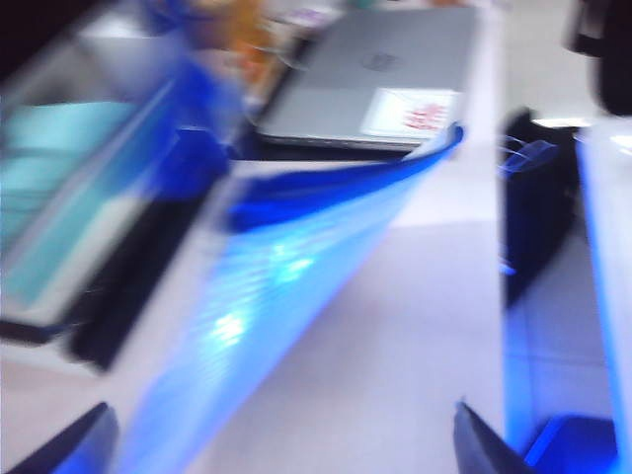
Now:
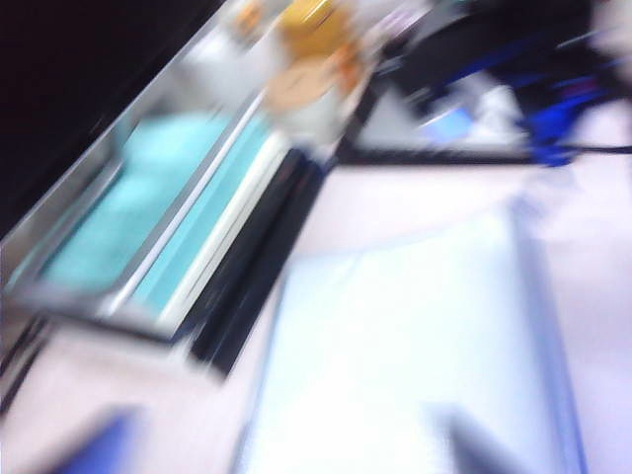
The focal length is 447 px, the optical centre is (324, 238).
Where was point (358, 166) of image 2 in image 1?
[258, 156]
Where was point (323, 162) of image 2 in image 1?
[223, 151]
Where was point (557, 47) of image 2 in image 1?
moved
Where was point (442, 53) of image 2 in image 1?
moved
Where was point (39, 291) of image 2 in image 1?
out of view
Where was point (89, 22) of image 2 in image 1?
out of view
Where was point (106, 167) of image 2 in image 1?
out of view
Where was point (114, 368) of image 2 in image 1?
out of view
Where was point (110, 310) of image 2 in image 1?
out of view
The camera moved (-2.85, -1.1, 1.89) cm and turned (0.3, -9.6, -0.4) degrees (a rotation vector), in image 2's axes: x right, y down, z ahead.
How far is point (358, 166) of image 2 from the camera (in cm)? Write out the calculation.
Same point in image 1: (258, 156)
Lens distortion: small
Corrected for the turn = (258, 156) rotated by (-0.3, 9.6, 0.4) degrees = (334, 159)
Disparity in x = 334 - 358 = -24 px
Pixels from centre = 334 - 324 = 10 px
Depth = (focal length * move right - pixels from centre * move ahead) / disparity = (447 * (-2.85) - 10 * 1.89) / (-24) = (-1273.95 - 18.9) / (-24) = -1292.85 / (-24) = 53.9 cm
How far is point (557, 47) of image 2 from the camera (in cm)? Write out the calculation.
Same point in image 1: it moved, so can't triangulate
Depth by eye ≈ 23.4 cm
